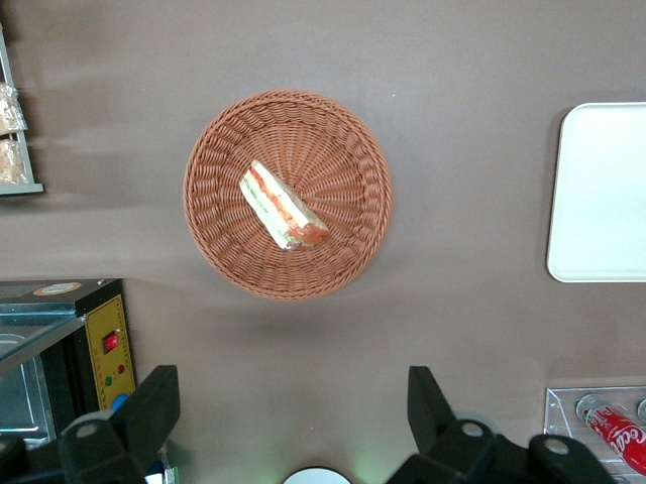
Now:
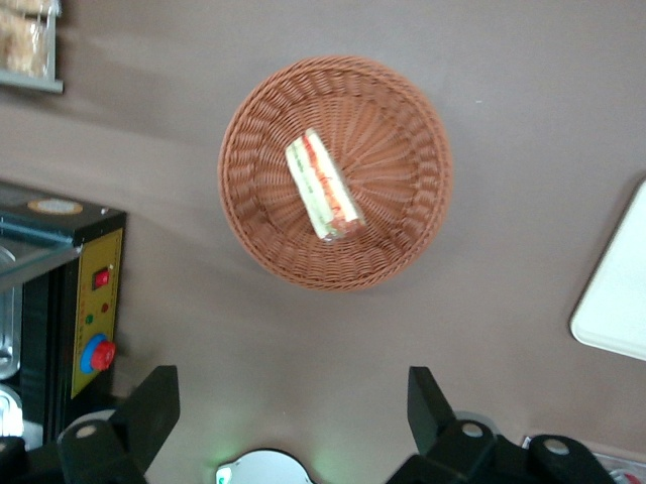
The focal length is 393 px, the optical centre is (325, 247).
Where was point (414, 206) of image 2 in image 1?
[366, 201]
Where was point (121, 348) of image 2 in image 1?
hidden
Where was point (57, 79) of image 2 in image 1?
[36, 181]
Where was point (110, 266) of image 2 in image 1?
[117, 330]
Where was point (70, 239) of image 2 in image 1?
[72, 311]
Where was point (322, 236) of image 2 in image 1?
[285, 246]
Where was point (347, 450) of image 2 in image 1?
[382, 449]
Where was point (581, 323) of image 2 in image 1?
[558, 264]
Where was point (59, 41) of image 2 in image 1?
[31, 151]
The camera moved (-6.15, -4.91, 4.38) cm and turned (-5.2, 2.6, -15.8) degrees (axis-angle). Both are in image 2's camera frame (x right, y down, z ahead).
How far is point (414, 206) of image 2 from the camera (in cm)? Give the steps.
In image 1: (366, 201)
Lens distortion: small
Without the rotation = (366, 201) rotated by (5.2, -2.6, 15.8) degrees = (365, 176)
Shift in x = 365 - 414 = -49 px
Pixels from centre = 365 - 325 = 40 px
Depth = (focal length × move right - pixels from centre × move ahead) / shift = (393 × (-6.15) - 40 × 4.38) / (-49) = (-2416.95 - 175.2) / (-49) = -2592.15 / (-49) = 52.9 cm
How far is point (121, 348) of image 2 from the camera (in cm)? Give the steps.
In image 1: hidden, so can't triangulate
Depth ≈ 63.8 cm
